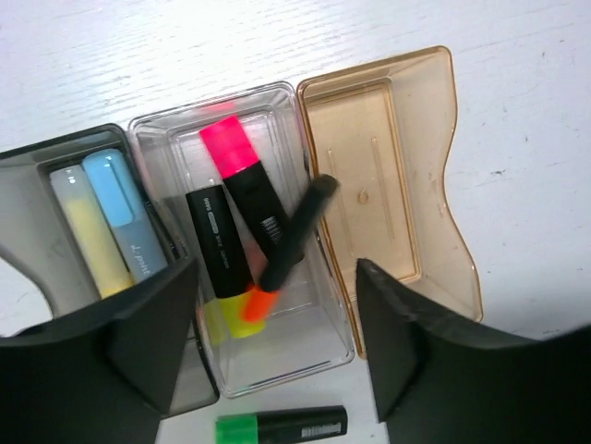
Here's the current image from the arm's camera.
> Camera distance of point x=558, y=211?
It's roughly 28.1 centimeters from the lens.
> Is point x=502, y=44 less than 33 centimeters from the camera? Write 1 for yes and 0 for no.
1
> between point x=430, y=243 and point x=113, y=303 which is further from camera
I'd go with point x=430, y=243.
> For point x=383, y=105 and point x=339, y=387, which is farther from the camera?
Looks like point x=339, y=387.
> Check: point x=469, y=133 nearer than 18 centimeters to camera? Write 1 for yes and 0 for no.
0
